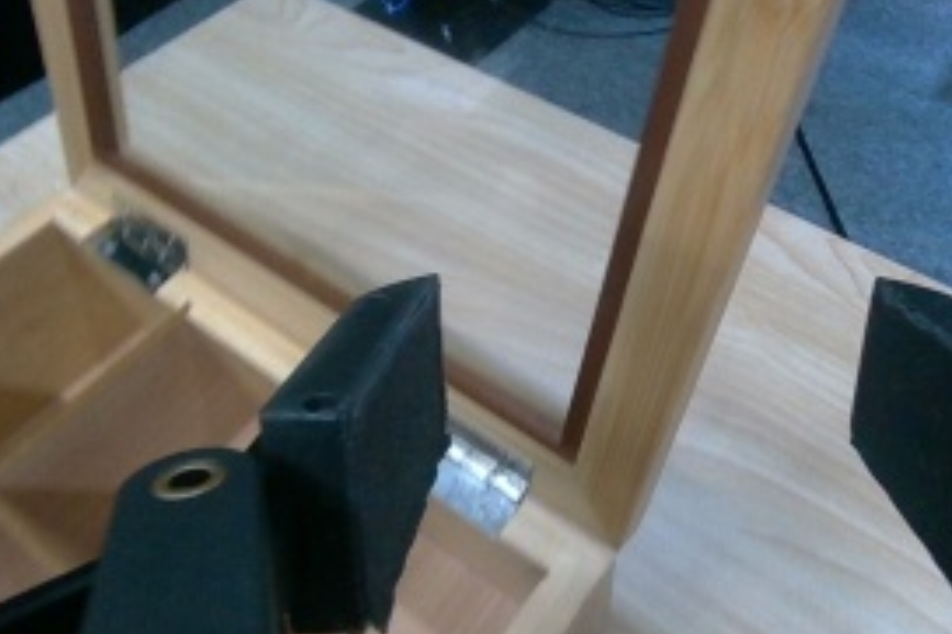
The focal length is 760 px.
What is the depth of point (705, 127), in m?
0.134
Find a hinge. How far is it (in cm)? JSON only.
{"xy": [484, 471], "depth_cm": 19.8}
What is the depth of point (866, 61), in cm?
136.5
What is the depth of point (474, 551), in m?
0.222
